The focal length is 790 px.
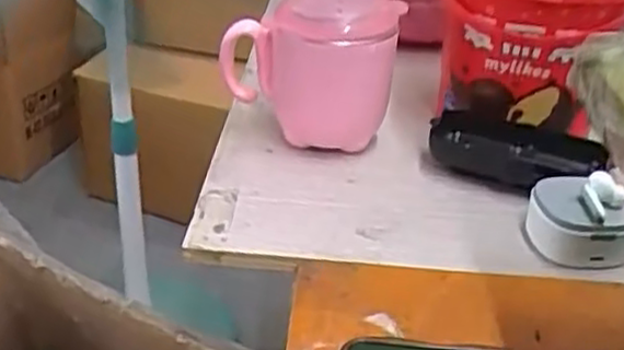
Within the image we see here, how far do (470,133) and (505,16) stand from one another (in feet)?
0.265

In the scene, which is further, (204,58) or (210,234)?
(204,58)

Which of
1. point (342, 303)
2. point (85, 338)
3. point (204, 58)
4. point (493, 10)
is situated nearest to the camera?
point (342, 303)

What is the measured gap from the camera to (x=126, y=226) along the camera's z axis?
4.265ft

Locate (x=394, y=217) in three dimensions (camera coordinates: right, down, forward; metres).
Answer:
(0.048, 0.024, 0.458)

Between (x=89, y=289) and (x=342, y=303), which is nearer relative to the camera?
(x=342, y=303)

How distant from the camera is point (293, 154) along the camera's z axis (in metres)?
0.525

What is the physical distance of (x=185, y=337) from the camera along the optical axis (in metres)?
0.756

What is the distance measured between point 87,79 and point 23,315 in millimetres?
778

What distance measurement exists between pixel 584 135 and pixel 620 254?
0.109 metres

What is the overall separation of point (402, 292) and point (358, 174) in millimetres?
125

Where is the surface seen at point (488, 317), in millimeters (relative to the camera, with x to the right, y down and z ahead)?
(85, 69, 384)

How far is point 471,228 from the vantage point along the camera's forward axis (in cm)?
44.9

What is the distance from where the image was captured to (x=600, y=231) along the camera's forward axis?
41.5 centimetres

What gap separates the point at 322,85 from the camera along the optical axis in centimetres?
50.1

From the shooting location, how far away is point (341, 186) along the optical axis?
48.9 cm

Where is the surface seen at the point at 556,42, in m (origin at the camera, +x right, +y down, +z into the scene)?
(0.149, -0.081, 0.487)

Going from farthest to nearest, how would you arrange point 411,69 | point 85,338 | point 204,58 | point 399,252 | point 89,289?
1. point 204,58
2. point 85,338
3. point 89,289
4. point 411,69
5. point 399,252

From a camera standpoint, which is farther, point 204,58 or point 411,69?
point 204,58

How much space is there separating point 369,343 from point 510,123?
22.4 centimetres

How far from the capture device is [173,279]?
5.279ft

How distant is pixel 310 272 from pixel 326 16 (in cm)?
16.6

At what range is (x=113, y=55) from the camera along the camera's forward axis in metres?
1.175
